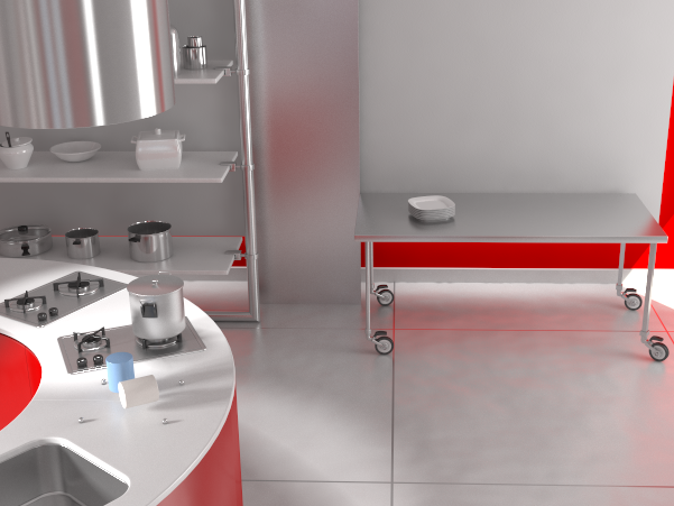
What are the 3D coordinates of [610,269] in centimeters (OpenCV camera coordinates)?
(168, 10, 606)

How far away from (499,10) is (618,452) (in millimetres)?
2394

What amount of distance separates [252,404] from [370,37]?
207 centimetres

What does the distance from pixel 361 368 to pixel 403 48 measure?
1.74 metres

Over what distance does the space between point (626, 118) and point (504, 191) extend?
2.54ft

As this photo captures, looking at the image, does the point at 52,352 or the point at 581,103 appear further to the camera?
the point at 581,103

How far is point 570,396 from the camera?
15.7 feet

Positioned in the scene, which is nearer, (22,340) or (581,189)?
(22,340)

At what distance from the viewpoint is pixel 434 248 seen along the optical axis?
6.10 meters

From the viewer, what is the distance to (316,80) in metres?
5.40

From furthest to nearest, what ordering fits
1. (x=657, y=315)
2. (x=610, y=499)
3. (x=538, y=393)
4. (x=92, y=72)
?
(x=657, y=315) → (x=538, y=393) → (x=610, y=499) → (x=92, y=72)

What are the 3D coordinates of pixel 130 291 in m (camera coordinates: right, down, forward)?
(-0.68, 0.13, 3.30)

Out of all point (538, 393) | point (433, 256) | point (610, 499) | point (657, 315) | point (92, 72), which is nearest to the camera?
point (92, 72)

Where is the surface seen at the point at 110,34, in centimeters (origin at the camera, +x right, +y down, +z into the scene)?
(-68, -66, 299)

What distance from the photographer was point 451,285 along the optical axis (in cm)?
610

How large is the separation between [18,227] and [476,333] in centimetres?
262

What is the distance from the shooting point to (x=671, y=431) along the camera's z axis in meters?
4.46

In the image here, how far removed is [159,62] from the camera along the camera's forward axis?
3.17 m

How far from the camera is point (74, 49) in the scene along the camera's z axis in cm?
296

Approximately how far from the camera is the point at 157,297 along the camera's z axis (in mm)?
3272

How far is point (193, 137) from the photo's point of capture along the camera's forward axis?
18.5ft

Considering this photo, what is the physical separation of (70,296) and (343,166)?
85.6 inches

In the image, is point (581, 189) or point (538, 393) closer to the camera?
point (538, 393)
